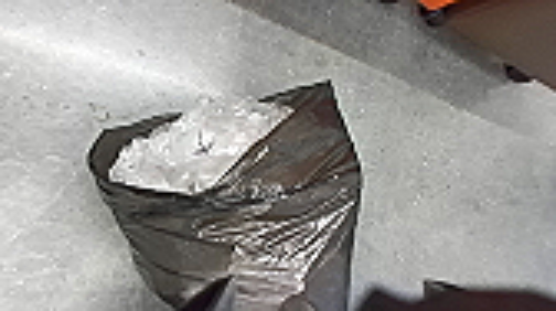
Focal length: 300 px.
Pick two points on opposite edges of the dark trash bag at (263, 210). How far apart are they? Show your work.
Physical size ≈ 25.3 cm
Edge pixels: (131, 237), (358, 191)
Apparent size = √((358 − 131)² + (237 − 191)²) = 232 px
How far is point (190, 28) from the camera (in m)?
0.49
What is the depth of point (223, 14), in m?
0.52
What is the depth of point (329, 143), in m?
0.35
